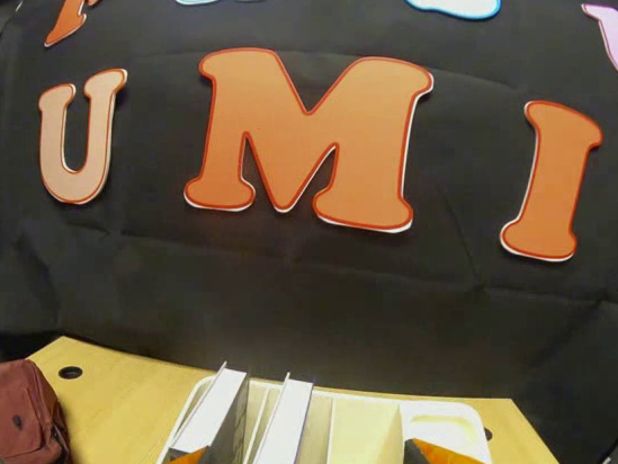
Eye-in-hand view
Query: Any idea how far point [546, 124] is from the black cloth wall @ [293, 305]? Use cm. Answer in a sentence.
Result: I'd say 54.4 cm.
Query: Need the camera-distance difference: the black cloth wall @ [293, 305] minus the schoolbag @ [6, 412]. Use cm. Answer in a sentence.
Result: I'd say 29.3 cm.
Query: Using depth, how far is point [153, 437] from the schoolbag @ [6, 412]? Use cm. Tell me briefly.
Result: Best guess: 24.6 cm.
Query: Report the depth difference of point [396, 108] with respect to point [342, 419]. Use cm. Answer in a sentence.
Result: Point [396, 108] is farther by 11.0 cm.
